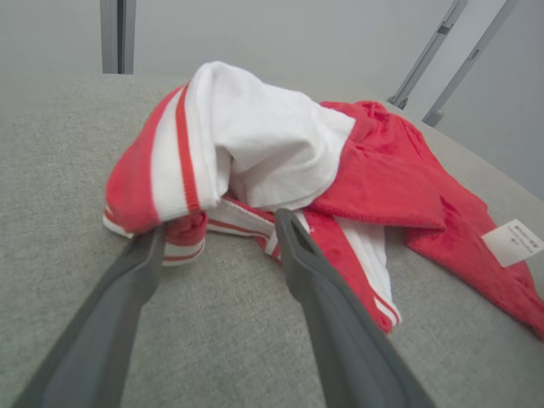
To slide the white label @ column 513, row 243 toward the centre of the photo, which side of it should you push on, right or left?
right
Would a small pan to the right move the white label @ column 513, row 243 closer to the edge of the picture?
no
